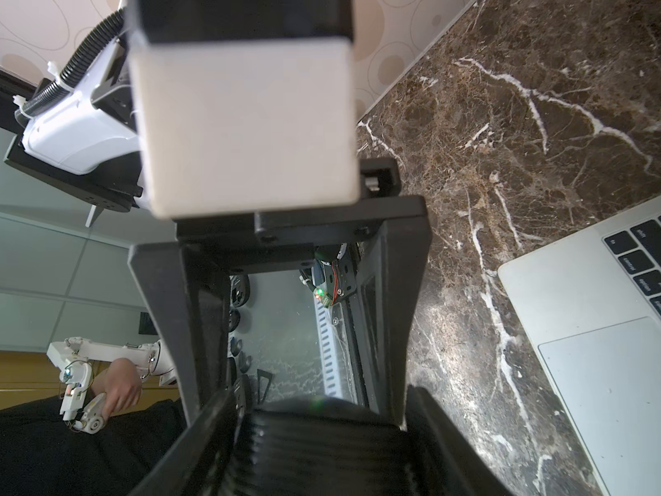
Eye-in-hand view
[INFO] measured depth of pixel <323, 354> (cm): 50.0
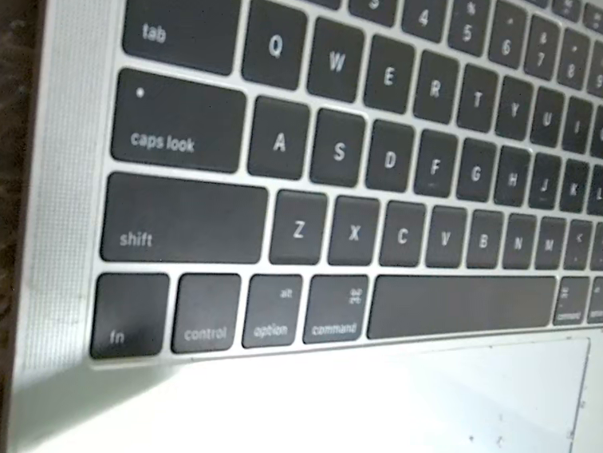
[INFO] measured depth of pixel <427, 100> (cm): 15.7
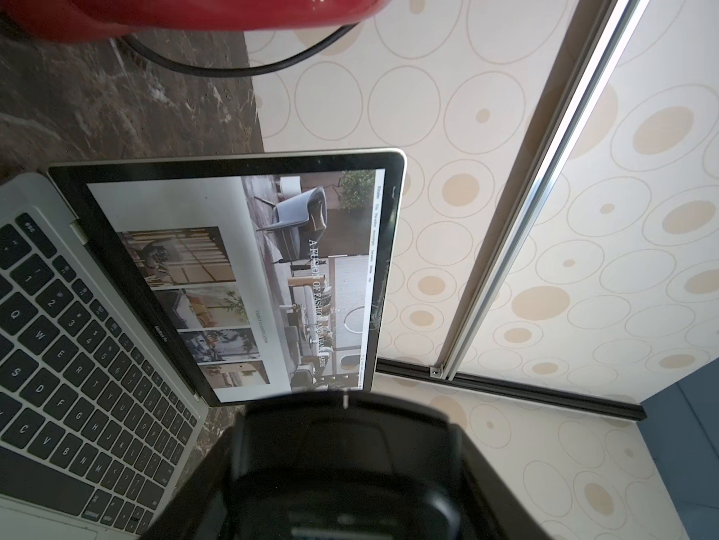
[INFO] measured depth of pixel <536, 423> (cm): 83.0
